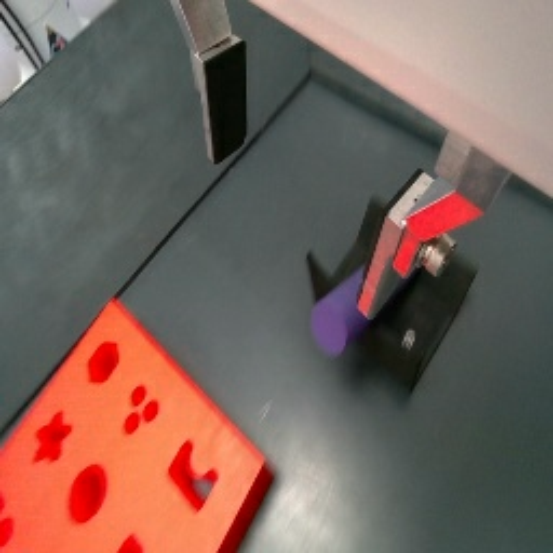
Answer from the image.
distance camera to the point at (191, 236) ... 18 inches
dist the point at (191, 236) to the board seen at (122, 443) ... 9 inches
line length the fixture seen at (422, 327) to the point at (476, 443) ... 4 inches
